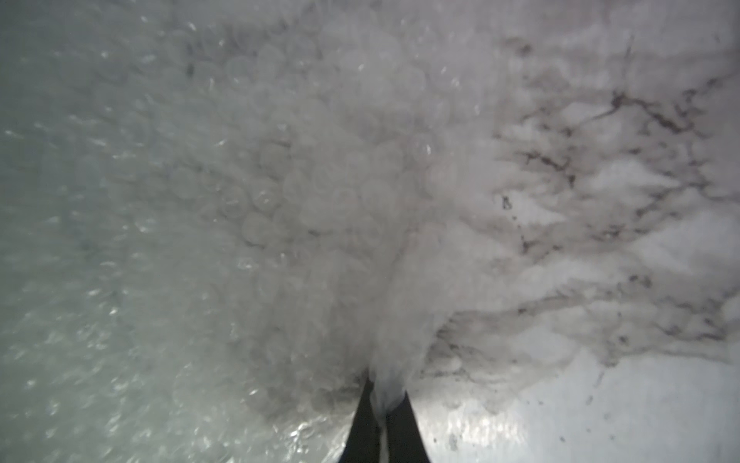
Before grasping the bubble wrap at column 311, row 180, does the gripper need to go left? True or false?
true
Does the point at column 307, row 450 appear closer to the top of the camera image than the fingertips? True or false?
false
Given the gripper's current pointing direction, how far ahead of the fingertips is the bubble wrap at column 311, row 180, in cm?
approximately 2 cm
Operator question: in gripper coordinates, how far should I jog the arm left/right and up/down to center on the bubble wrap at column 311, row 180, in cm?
2 cm left / 6 cm up
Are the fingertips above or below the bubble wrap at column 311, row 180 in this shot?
below
